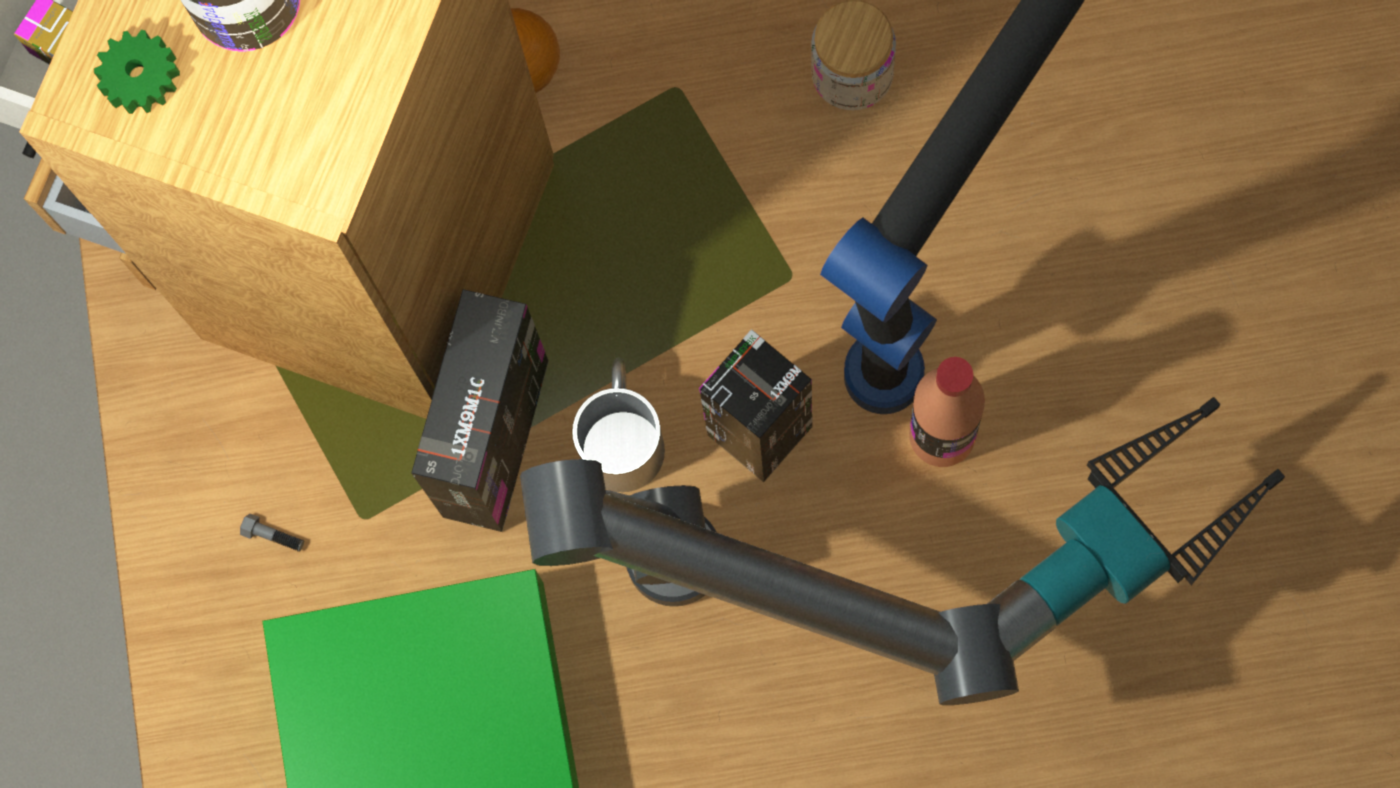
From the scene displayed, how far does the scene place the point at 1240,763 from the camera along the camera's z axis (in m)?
2.40

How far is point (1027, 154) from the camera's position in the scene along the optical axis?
2538 millimetres

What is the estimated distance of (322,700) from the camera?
2371 millimetres

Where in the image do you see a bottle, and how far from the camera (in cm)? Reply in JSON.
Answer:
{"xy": [946, 413], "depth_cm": 231.3}

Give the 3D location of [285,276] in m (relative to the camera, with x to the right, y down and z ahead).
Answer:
(-0.318, -0.090, 2.107)

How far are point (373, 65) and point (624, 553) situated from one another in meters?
0.46

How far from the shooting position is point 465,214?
2.27 m

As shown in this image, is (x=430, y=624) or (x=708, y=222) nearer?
(x=430, y=624)

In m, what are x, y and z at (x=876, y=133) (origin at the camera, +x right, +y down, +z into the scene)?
(0.164, -0.242, 2.549)

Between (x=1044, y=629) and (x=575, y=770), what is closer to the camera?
(x=1044, y=629)

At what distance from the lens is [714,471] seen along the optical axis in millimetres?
2482

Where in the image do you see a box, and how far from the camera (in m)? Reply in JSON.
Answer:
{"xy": [481, 411], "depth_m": 2.295}

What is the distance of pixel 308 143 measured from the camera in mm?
1943

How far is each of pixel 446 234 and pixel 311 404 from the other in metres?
0.35

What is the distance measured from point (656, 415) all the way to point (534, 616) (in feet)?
0.67

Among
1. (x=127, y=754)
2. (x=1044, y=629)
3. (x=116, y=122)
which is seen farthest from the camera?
(x=127, y=754)

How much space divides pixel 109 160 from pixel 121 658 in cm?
148.9

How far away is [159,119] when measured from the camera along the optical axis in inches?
76.83

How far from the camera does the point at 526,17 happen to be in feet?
8.25
